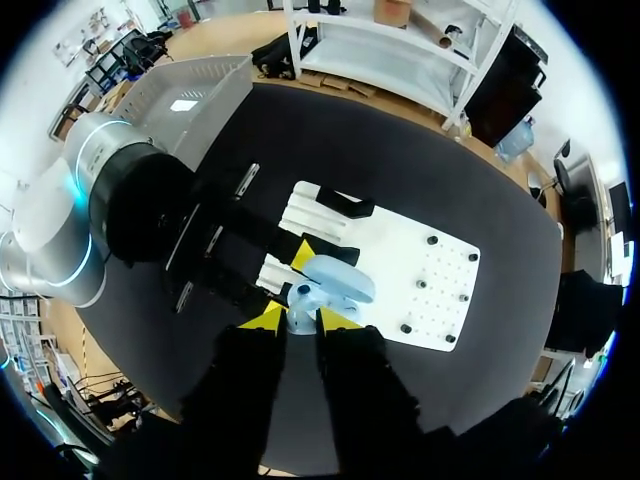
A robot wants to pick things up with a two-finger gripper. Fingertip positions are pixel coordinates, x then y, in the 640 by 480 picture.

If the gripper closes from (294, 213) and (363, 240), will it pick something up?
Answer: No

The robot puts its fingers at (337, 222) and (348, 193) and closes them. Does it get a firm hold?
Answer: Yes

